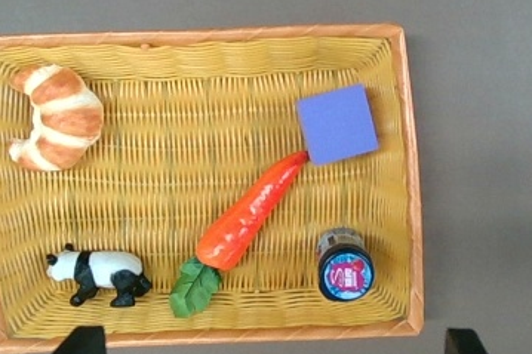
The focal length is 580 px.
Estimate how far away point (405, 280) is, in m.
0.527
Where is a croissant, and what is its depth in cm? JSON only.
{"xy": [67, 110], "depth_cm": 51.5}
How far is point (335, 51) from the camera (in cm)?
53.5
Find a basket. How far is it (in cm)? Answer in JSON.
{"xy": [199, 101], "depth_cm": 56.6}
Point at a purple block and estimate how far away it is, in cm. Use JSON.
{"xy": [338, 128], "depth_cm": 50.9}
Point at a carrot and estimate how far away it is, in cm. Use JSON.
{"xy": [225, 242], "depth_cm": 53.5}
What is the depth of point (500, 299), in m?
0.592
